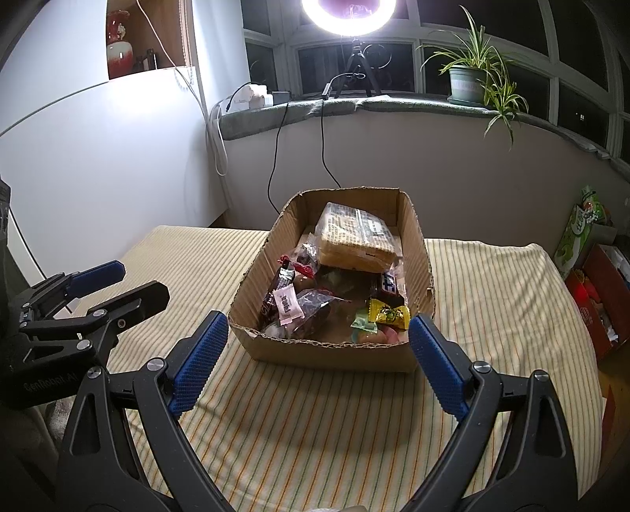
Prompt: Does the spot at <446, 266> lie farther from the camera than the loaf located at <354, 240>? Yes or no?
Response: yes

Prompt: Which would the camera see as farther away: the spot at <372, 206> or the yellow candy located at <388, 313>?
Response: the spot at <372, 206>

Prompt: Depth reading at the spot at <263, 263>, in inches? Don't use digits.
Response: eleven inches

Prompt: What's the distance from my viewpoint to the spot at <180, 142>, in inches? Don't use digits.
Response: twenty-two inches

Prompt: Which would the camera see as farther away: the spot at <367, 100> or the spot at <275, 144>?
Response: the spot at <275, 144>

